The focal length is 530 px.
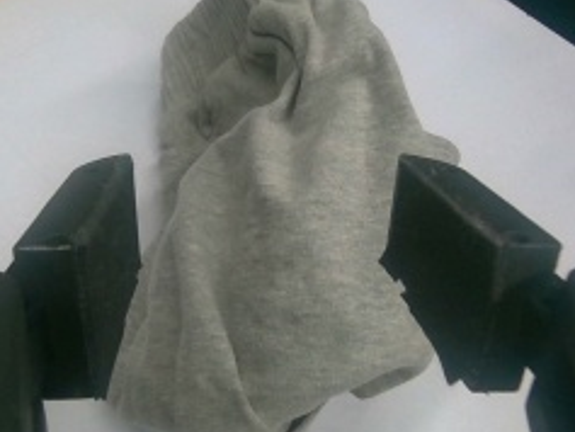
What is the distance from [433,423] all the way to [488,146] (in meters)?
0.20

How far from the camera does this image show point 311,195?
175mm

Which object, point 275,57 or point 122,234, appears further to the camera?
point 275,57

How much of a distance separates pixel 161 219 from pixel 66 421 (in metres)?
0.11

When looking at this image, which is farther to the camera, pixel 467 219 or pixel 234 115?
pixel 234 115

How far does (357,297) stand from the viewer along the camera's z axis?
17.2cm

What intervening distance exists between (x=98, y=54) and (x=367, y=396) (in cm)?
26.1

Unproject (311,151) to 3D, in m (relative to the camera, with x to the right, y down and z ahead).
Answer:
(0.008, -0.022, 0.185)

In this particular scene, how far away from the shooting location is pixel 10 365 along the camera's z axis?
6.0cm

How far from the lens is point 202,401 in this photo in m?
0.17

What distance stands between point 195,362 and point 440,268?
0.10 meters

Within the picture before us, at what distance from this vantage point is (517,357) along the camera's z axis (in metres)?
0.09

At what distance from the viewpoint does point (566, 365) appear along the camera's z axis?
2.90 inches

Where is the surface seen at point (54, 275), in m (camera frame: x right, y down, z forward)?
(-0.034, 0.009, 0.075)

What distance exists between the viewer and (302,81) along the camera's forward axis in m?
0.20

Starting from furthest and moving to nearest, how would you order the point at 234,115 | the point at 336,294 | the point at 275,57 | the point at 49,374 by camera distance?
the point at 234,115 → the point at 275,57 → the point at 336,294 → the point at 49,374

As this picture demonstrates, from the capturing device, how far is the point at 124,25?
346 millimetres

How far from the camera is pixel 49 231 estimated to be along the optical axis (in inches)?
3.05

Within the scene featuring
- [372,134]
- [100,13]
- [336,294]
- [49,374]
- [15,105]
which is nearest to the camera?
[49,374]

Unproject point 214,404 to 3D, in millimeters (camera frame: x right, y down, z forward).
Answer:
(-24, 61, 168)

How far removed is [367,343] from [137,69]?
24.2 centimetres

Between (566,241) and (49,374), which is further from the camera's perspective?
(566,241)
